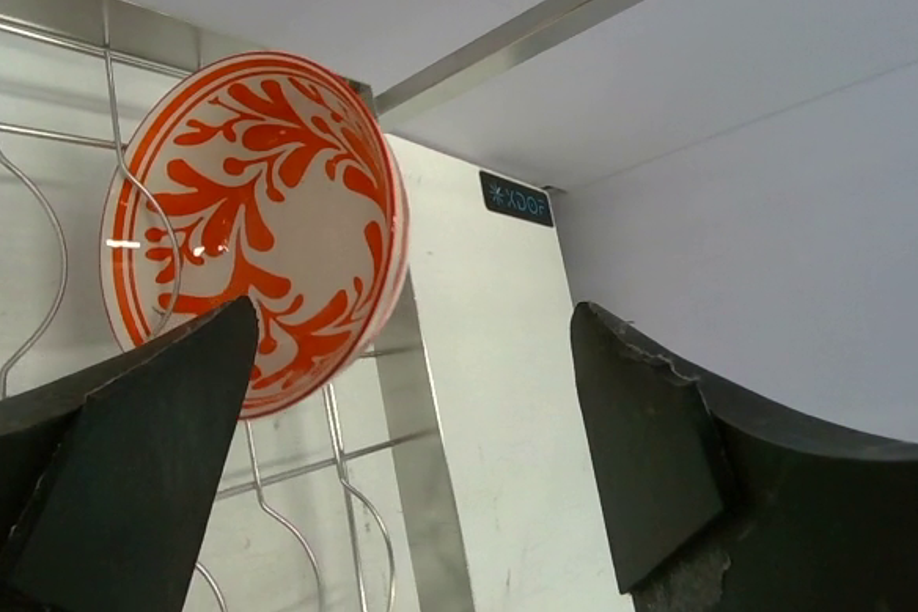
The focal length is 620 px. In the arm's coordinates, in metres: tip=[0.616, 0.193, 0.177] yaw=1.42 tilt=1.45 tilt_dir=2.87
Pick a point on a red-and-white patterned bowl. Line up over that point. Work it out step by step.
Red-and-white patterned bowl: at (264, 159)
Where the gripper would land: (138, 416)
Error right in the picture ≈ -0.005 m (as if seen from straight overhead; perspective puts the point's pixel right of the landing spot)
Error up in the picture ≈ 0.084 m
Picture right, in the arm's axes = (cos(yaw), sin(yaw)) = (cos(1.42), sin(1.42)) = (0.150, 0.989)
Picture up, in the arm's axes = (-sin(yaw), cos(yaw)) = (-0.989, 0.150)
Move = error right × picture right + error up × picture up = -0.005 × (0.150, 0.989) + 0.084 × (-0.989, 0.150) = (-0.084, 0.008) m
Goal = tip + move = (0.616, 0.193) + (-0.084, 0.008) = (0.532, 0.201) m
Distance to move = √((-0.084)² + 0.008²) = 0.084 m
Lined up before the move (within 0.02 m)? 0.084 ≥ 0.02, so no
